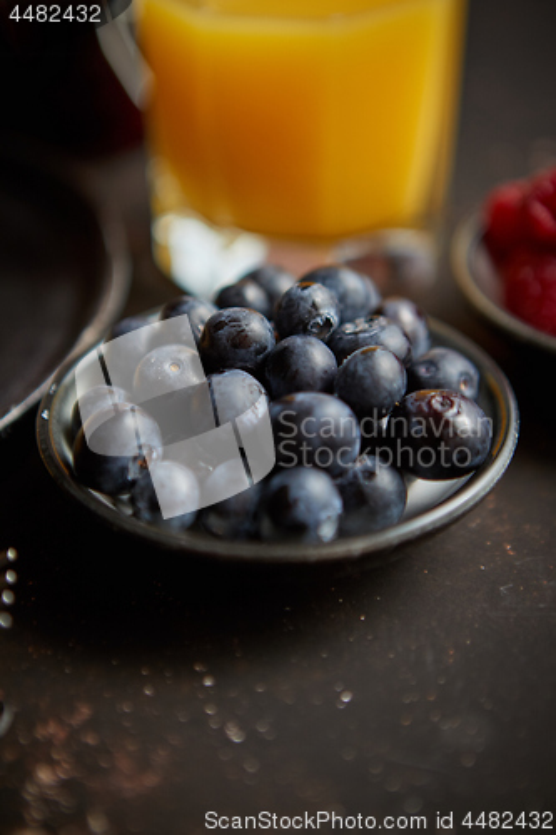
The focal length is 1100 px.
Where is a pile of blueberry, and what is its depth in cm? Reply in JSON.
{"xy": [293, 388], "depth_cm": 18.2}
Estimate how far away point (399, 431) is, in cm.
18.5
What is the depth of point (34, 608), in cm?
18.7
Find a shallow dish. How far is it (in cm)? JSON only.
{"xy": [414, 516], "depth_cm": 17.1}
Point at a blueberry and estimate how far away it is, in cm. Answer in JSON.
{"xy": [438, 435], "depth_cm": 18.1}
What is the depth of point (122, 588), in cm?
18.9
